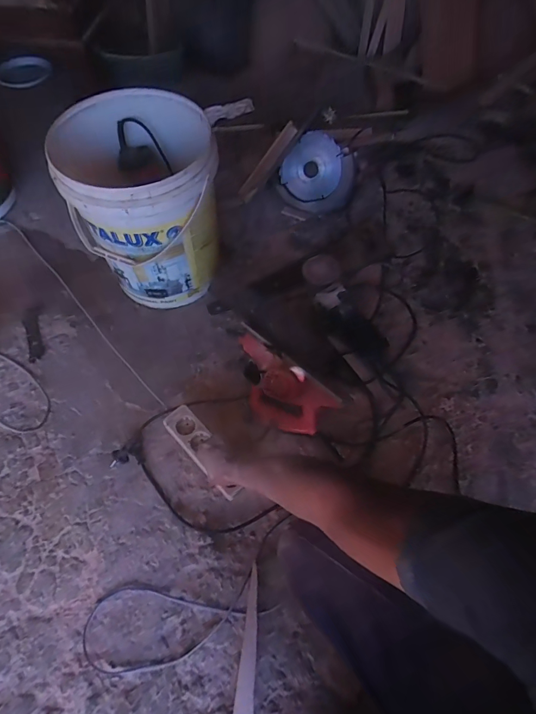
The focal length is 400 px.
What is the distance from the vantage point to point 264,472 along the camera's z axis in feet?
1.697

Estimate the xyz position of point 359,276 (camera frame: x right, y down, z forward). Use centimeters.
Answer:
(24.0, -21.1, 104.2)

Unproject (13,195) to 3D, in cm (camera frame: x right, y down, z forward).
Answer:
(-74.8, -47.4, 116.4)

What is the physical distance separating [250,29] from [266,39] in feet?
0.242

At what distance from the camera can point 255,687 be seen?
0.645m

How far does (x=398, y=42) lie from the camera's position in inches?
55.50

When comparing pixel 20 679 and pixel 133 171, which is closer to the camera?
pixel 20 679

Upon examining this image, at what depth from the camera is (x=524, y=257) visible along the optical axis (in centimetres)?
103.9

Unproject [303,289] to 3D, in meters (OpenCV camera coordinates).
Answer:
(0.085, -0.163, 0.960)

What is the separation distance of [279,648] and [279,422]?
38.8cm

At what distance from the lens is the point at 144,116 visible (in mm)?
837

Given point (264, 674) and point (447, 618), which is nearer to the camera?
point (447, 618)

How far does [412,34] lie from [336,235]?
3.289ft

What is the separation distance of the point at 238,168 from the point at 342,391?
0.755 metres

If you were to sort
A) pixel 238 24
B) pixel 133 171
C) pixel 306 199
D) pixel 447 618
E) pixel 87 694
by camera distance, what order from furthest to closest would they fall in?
pixel 238 24
pixel 306 199
pixel 133 171
pixel 87 694
pixel 447 618

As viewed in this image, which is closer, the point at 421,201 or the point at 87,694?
the point at 87,694

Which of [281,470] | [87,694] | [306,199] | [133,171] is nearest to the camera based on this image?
[281,470]

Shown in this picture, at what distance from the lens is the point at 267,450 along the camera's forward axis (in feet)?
2.793

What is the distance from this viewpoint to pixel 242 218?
1.148 meters

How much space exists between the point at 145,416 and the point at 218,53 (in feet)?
4.425

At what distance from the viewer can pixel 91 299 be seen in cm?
99.2

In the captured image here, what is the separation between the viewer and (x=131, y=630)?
685mm

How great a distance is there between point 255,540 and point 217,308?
0.534 metres
